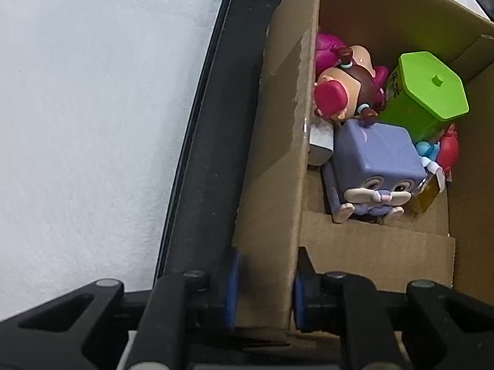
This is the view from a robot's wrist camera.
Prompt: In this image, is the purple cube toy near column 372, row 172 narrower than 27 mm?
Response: no

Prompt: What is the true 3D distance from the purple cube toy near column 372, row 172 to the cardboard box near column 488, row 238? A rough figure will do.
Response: approx. 0.09 m

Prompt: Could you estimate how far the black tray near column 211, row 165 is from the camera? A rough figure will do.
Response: approx. 0.23 m

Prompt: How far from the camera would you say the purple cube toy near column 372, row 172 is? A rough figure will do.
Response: approx. 0.20 m

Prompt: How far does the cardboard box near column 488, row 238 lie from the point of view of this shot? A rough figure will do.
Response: approx. 0.22 m

